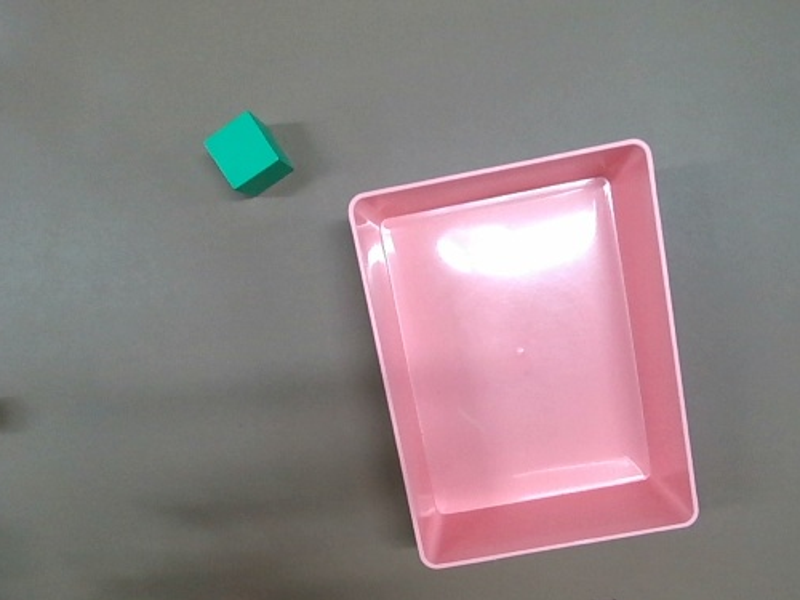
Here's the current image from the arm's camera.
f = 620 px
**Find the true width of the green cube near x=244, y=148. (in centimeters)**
5.2

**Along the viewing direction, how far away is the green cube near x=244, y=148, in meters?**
0.535

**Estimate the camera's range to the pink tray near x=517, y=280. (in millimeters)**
592

